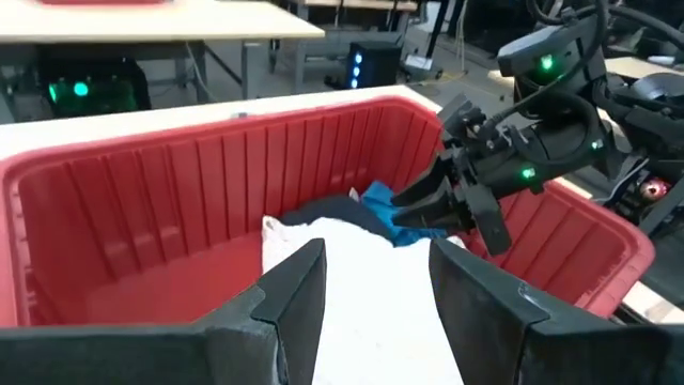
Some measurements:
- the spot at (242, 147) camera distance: 43.2 cm
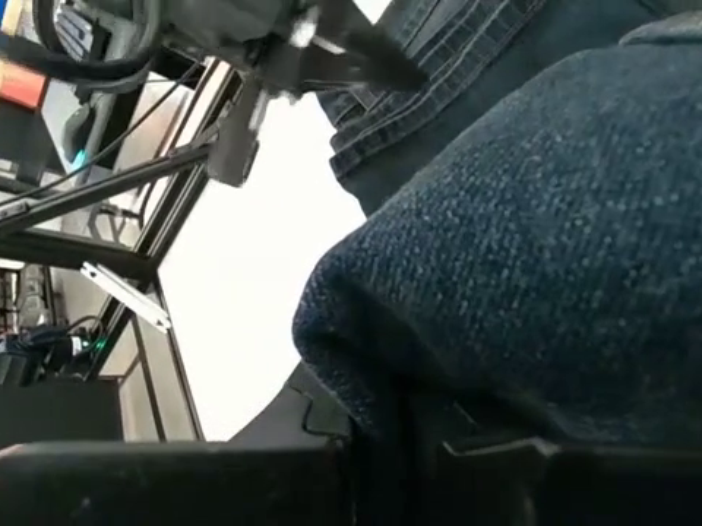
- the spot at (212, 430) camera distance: 54.1 cm
